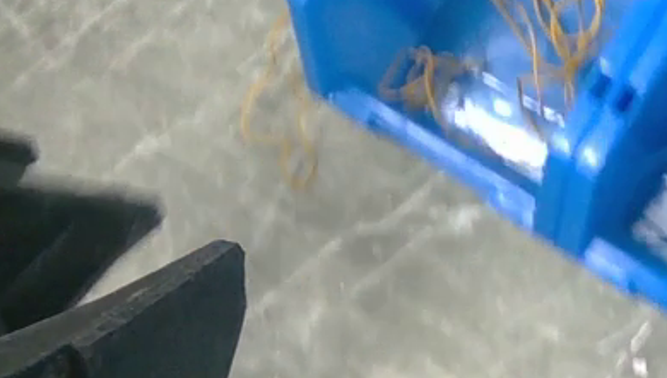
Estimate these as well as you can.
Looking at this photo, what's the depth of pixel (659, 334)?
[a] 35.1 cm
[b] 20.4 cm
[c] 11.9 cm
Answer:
a
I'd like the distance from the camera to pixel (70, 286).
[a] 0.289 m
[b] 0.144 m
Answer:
a
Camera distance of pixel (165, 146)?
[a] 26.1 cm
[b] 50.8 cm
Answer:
b
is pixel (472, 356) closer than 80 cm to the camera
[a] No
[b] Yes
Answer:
b
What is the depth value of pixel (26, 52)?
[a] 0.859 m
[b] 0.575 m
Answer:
b
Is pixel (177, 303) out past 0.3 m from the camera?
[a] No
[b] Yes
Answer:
a
